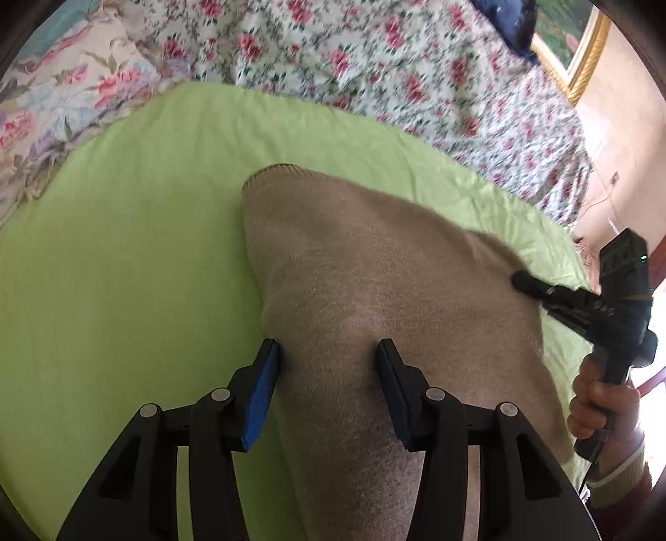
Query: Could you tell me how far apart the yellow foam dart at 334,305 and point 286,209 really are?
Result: No yellow foam dart in view, so I can't say.
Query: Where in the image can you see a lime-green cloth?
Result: 125,250
